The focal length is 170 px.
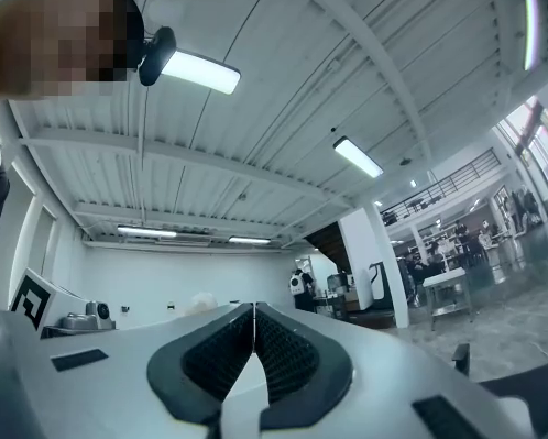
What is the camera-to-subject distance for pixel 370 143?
2.197 metres

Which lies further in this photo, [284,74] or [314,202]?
[314,202]

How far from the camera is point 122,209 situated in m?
2.314

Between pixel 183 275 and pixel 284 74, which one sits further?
pixel 183 275

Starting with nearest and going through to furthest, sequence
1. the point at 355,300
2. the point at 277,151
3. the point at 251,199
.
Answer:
the point at 277,151, the point at 251,199, the point at 355,300

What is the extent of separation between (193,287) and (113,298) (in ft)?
6.535

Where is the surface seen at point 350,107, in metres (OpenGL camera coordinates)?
(0.885, 1.248, -1.613)

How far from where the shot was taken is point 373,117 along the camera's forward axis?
176.2 cm

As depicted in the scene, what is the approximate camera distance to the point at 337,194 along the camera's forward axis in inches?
130.60

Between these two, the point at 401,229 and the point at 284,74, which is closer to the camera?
the point at 284,74

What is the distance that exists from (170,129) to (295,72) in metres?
1.356

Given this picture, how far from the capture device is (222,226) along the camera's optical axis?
349.8cm

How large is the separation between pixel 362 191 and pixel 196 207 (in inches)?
139.54

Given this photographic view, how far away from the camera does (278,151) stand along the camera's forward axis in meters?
2.085

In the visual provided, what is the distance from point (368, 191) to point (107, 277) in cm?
634.0

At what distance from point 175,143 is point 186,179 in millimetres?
670

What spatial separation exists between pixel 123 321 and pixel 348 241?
5.698 meters

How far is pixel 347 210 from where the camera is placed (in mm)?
3868

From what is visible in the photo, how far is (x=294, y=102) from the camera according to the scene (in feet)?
4.890

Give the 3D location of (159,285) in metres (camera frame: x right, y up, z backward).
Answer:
(-2.778, -1.636, -3.320)

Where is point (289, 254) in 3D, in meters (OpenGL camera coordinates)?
(0.589, -1.274, -5.968)

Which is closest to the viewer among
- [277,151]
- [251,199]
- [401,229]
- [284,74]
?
[284,74]

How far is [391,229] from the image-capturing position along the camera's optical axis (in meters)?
7.536
